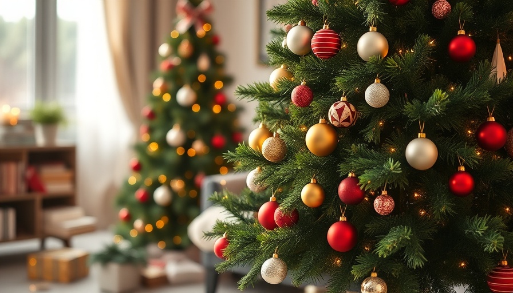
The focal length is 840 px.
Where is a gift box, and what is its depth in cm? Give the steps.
Location: (58, 265)
Endpoints: (27, 266), (87, 263)
Size in pixels = sqrt((87 - 27)^2 + (266 - 263)^2) = 60 px
Real size: about 25.8 cm
Depth = focal length * real size / size in pixels = 840 * 25.8 / 60 = 361.2 cm
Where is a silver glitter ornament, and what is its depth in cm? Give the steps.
Location: (273, 270)
Endpoints: (271, 283), (277, 253)
Size in pixels = sqrt((277 - 271)^2 + (283 - 253)^2) = 31 px
Real size: about 6.9 cm
Depth = focal length * real size / size in pixels = 840 * 6.9 / 31 = 187.0 cm
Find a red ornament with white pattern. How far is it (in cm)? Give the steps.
Location: (326, 43)
Endpoints: (322, 58), (328, 27)
Size in pixels = sqrt((328 - 322)^2 + (58 - 27)^2) = 32 px
Real size: about 7.1 cm
Depth = focal length * real size / size in pixels = 840 * 7.1 / 32 = 186.4 cm
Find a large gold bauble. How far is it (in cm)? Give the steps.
Location: (322, 139)
Endpoints: (320, 156), (323, 119)
Size in pixels = sqrt((323 - 320)^2 + (156 - 119)^2) = 37 px
Real size: about 8.2 cm
Depth = focal length * real size / size in pixels = 840 * 8.2 / 37 = 186.2 cm
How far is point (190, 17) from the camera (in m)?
3.962
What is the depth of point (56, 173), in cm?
432.0
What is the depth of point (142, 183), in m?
3.969
